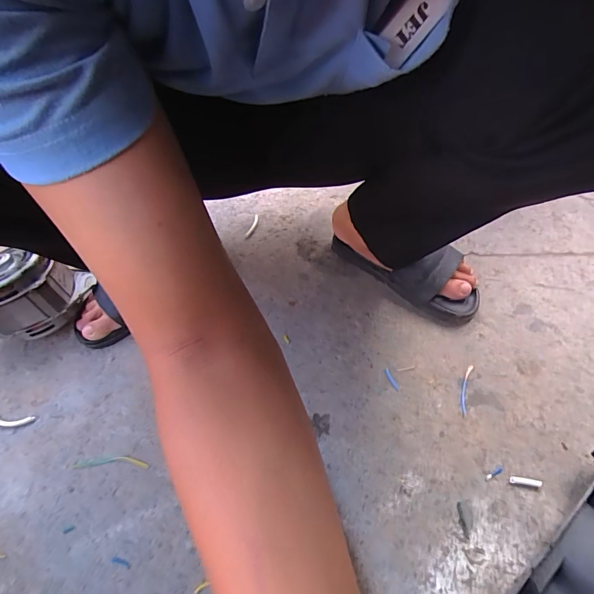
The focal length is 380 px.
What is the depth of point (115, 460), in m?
0.468
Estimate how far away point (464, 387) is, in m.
0.507
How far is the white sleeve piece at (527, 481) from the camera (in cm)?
43.5
